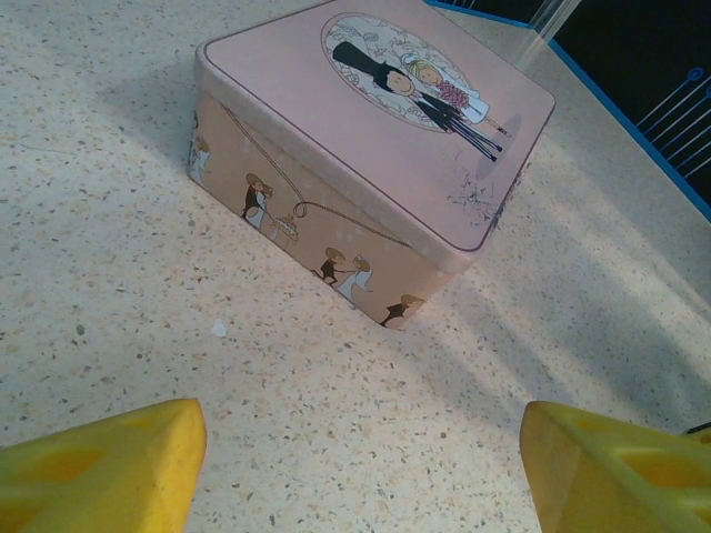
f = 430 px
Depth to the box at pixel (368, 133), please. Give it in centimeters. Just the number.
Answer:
23.1
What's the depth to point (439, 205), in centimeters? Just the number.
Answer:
22.0
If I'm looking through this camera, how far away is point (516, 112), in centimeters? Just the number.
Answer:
31.6
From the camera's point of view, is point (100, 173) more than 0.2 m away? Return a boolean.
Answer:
True
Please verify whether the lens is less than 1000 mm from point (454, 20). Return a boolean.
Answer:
True
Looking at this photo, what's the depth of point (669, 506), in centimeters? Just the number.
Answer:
5.5
